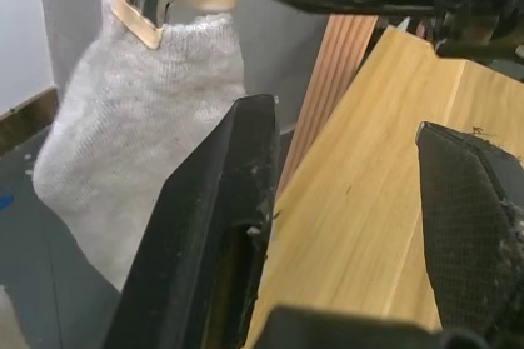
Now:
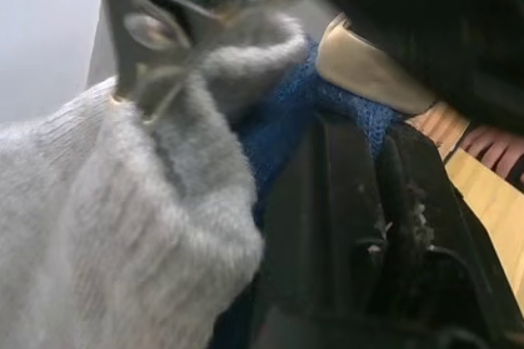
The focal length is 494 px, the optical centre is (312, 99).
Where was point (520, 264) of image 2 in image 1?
[449, 105]
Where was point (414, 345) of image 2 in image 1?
on the gripper
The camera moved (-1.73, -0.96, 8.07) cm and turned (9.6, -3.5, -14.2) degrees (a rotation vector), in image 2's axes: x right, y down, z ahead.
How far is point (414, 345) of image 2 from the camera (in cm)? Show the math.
Match in image 1: it moves with the camera, so can't triangulate
Depth by eye ~ 4.9 cm
